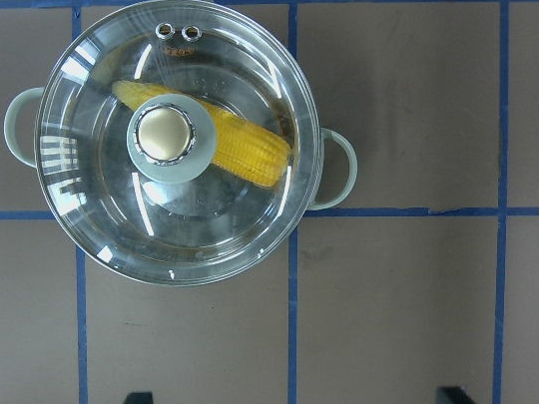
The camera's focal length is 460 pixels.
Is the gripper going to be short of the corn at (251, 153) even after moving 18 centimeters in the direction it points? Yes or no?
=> yes
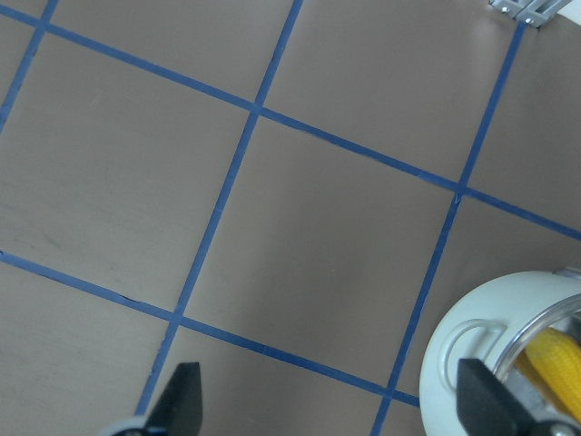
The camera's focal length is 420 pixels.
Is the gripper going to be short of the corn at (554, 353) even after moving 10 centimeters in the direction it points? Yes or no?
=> yes
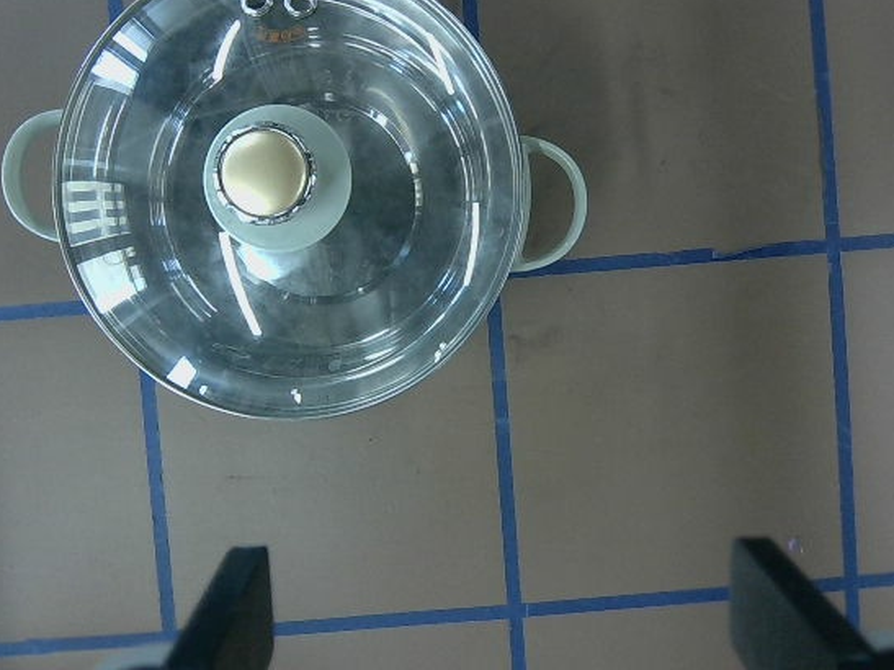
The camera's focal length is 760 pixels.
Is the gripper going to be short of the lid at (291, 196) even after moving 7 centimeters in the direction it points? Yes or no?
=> yes
